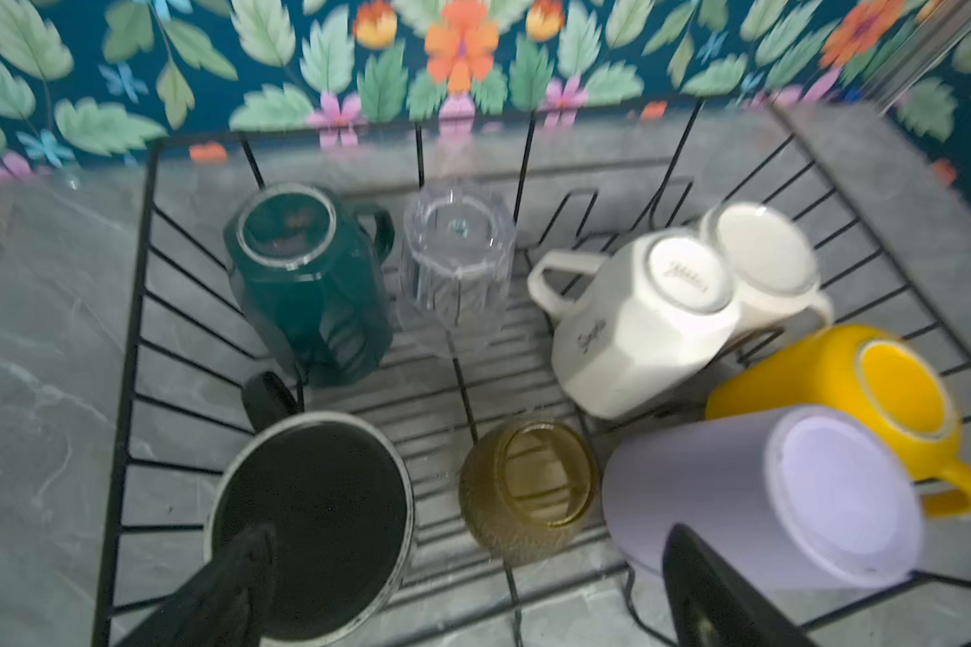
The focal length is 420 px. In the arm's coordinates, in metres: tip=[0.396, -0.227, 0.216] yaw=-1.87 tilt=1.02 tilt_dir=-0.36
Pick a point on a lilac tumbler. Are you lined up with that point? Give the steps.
Lilac tumbler: at (788, 486)
Spot straight below the gripper: (432, 575)
Gap right in the image ≈ 0.123 m
Gap up in the image ≈ 0.022 m
Image right, in the arm's axes = (cos(yaw), sin(yaw)) = (cos(-1.87), sin(-1.87)) = (-0.295, -0.956)
Image up, in the arm's axes = (-sin(yaw), cos(yaw)) = (0.956, -0.295)
Move = gap right × image right + gap up × image up = 0.123 × (-0.295, -0.956) + 0.022 × (0.956, -0.295) = (-0.015, -0.124) m
New position = tip + move = (0.396, -0.227) + (-0.015, -0.124) = (0.381, -0.351) m
Length of the move = √((-0.015)² + (-0.124)²) = 0.125 m
Lined up (within 0.02 m)? 0.125 ≥ 0.02, so no
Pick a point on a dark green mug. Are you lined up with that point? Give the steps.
Dark green mug: at (304, 275)
Spot straight below the gripper: (432, 575)
Gap right in the image ≈ -0.070 m
Gap up in the image ≈ 0.111 m
Image right, in the arm's axes = (cos(yaw), sin(yaw)) = (cos(-1.87), sin(-1.87)) = (-0.295, -0.956)
Image up, in the arm's axes = (-sin(yaw), cos(yaw)) = (0.956, -0.295)
Move = gap right × image right + gap up × image up = -0.070 × (-0.295, -0.956) + 0.111 × (0.956, -0.295) = (0.127, 0.034) m
New position = tip + move = (0.396, -0.227) + (0.127, 0.034) = (0.523, -0.193) m
Length of the move = √(0.127² + 0.034²) = 0.131 m
Lined up (within 0.02 m)? 0.131 ≥ 0.02, so no
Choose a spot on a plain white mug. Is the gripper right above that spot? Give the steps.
Plain white mug: at (651, 322)
Spot straight below the gripper: (432, 575)
Gap right in the image ≈ 0.098 m
Gap up in the image ≈ 0.098 m
Image right, in the arm's axes = (cos(yaw), sin(yaw)) = (cos(-1.87), sin(-1.87)) = (-0.295, -0.956)
Image up, in the arm's axes = (-sin(yaw), cos(yaw)) = (0.956, -0.295)
Move = gap right × image right + gap up × image up = 0.098 × (-0.295, -0.956) + 0.098 × (0.956, -0.295) = (0.065, -0.123) m
New position = tip + move = (0.396, -0.227) + (0.065, -0.123) = (0.461, -0.350) m
Length of the move = √(0.065² + (-0.123)²) = 0.139 m
Lined up (within 0.02 m)? 0.139 ≥ 0.02, so no
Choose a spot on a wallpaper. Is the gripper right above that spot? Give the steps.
Wallpaper: at (75, 44)
Spot straight below the gripper: (432, 575)
Gap right in the image ≈ -0.288 m
Gap up in the image ≈ 0.327 m
Image right, in the arm's axes = (cos(yaw), sin(yaw)) = (cos(-1.87), sin(-1.87)) = (-0.295, -0.956)
Image up, in the arm's axes = (-sin(yaw), cos(yaw)) = (0.956, -0.295)
Move = gap right × image right + gap up × image up = -0.288 × (-0.295, -0.956) + 0.327 × (0.956, -0.295) = (0.398, 0.179) m
New position = tip + move = (0.396, -0.227) + (0.398, 0.179) = (0.794, -0.048) m
Length of the move = √(0.398² + 0.179²) = 0.436 m
Lined up (within 0.02 m)? 0.436 ≥ 0.02, so no
